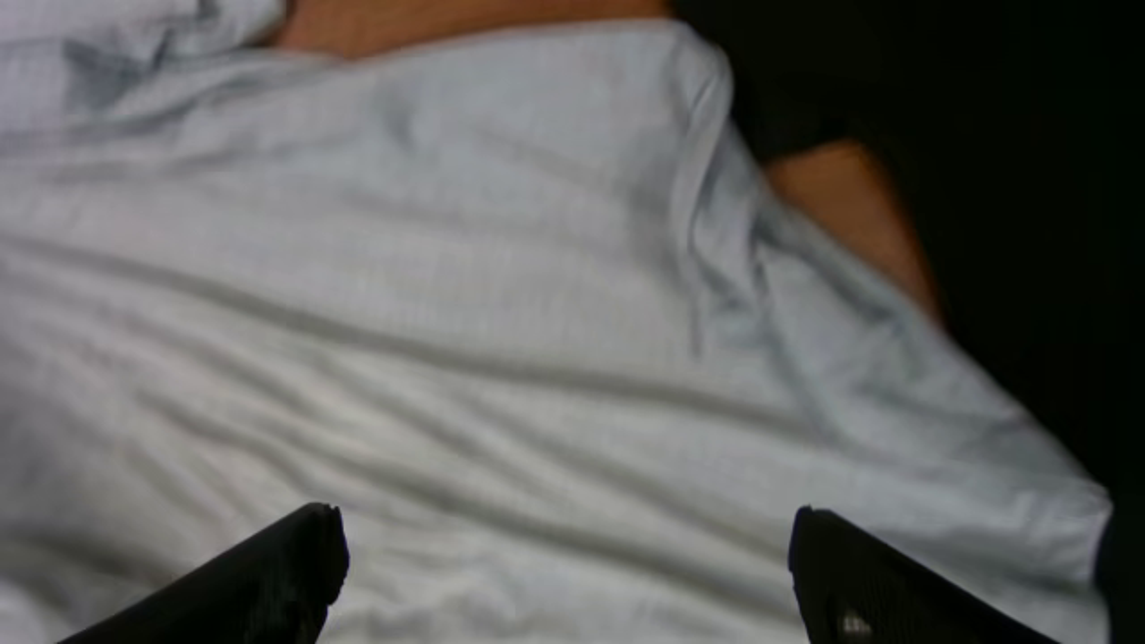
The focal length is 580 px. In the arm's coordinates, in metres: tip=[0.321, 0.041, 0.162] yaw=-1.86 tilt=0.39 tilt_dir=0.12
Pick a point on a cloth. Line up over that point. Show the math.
Cloth: at (419, 287)
Going straight down, the gripper lands at: (629, 369)
Error right in the picture ~ -0.102 m
Error up in the picture ~ 0.037 m
Picture right, in the arm's axes = (cos(yaw), sin(yaw)) = (cos(-1.86), sin(-1.86)) = (-0.285, -0.958)
Picture up, in the arm's axes = (-sin(yaw), cos(yaw)) = (0.958, -0.285)
Move = error right * picture right + error up * picture up = -0.102 * (-0.285, -0.958) + 0.037 * (0.958, -0.285) = (0.065, 0.087) m
Goal = tip + move = (0.321, 0.041) + (0.065, 0.087) = (0.386, 0.128) m
Distance to move = sqrt(0.065**2 + 0.087**2) = 0.109 m
Lined up already (within 0.02 m)? 0.109 >= 0.02, so no
